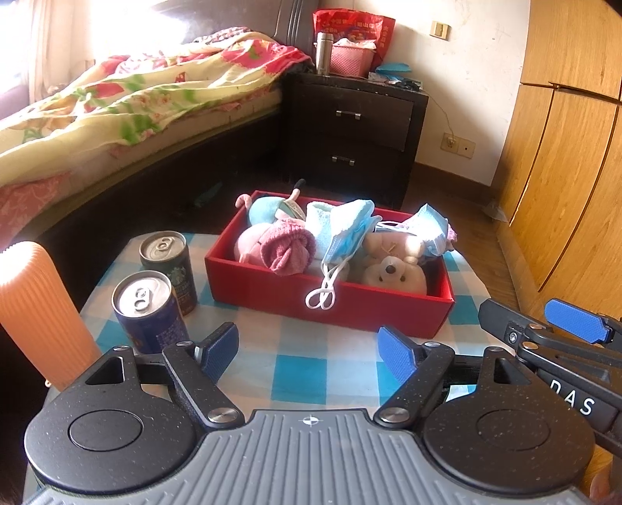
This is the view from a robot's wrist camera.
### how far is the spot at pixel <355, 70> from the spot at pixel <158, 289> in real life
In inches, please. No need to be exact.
46 in.

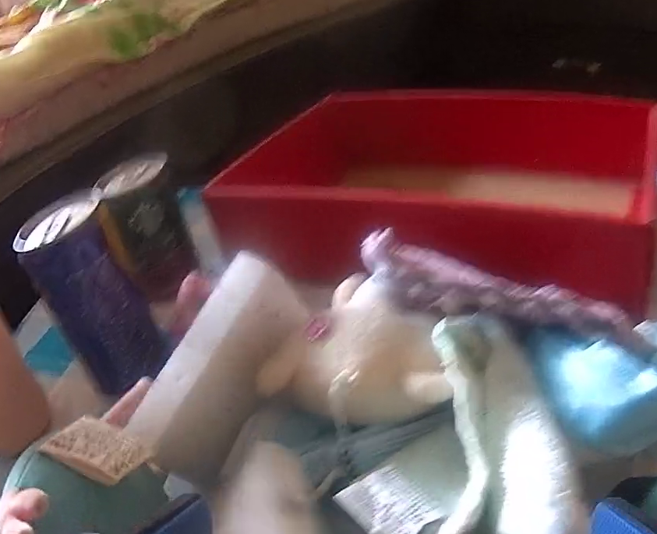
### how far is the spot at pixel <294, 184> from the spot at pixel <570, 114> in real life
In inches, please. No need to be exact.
9 in.

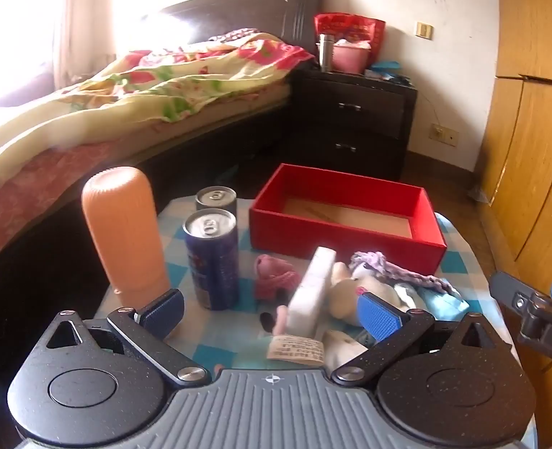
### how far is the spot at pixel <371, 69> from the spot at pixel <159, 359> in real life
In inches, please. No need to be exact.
55 in.

